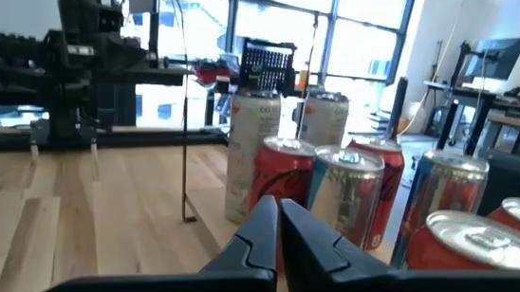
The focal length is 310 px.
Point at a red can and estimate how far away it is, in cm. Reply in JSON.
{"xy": [383, 147], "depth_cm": 31.7}
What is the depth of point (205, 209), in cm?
40.1
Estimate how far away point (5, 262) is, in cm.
33.0
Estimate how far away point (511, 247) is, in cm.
15.4
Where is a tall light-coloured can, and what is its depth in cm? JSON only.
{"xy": [347, 169], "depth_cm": 20.6}
